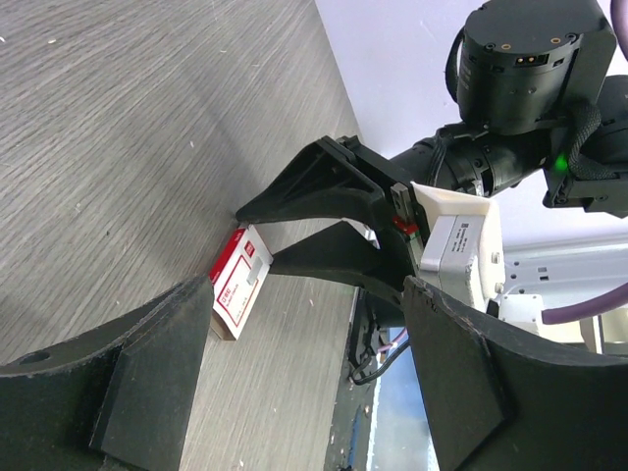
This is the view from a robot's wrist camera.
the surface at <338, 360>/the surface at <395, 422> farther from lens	surface at <395, 422>
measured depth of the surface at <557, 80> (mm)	197
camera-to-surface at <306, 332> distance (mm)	358
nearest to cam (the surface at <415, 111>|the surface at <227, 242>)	surface at <227, 242>
